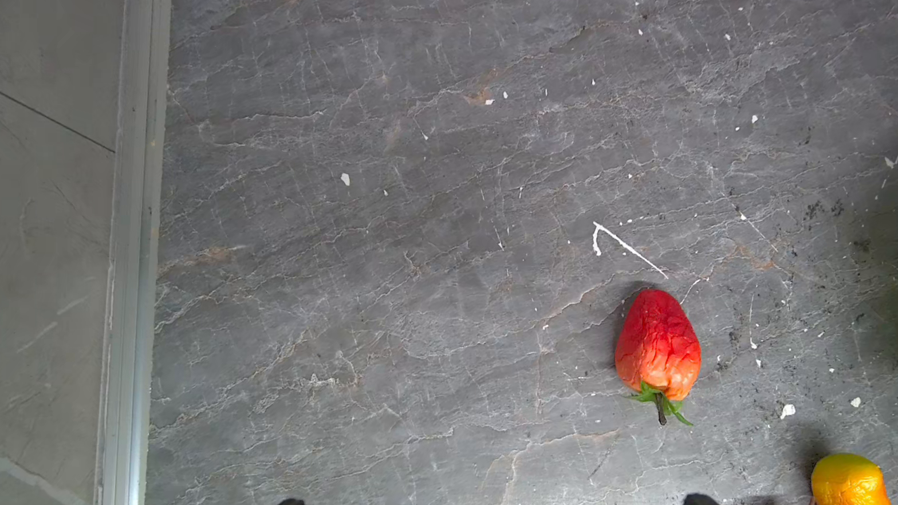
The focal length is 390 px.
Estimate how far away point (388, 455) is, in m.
0.28
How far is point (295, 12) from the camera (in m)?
0.32
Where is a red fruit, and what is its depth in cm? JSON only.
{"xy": [658, 352], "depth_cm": 24.9}
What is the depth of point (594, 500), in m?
0.28
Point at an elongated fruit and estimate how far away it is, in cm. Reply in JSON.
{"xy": [849, 488], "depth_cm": 25.5}
